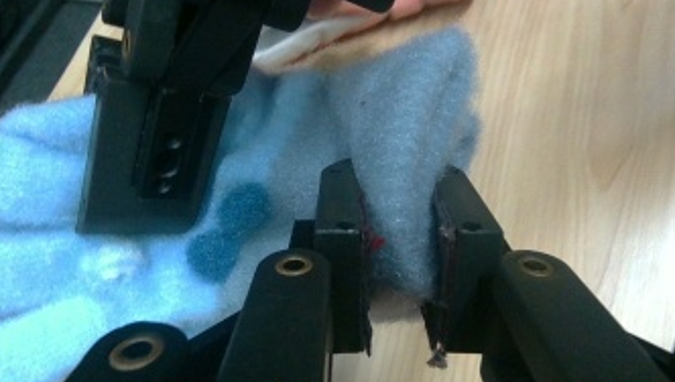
For this image, determine the depth of the spot at pixel x=452, y=45. Reply in plain English.

That's 9.8 cm.

What's the distance from my viewpoint to the spot at pixel x=505, y=287? Reply in plain English.

Looks like 7.0 cm.

Using depth, how far is the spot at pixel x=249, y=167 from the spot at pixel x=452, y=45? Reply in plain English.

5.6 cm or so.

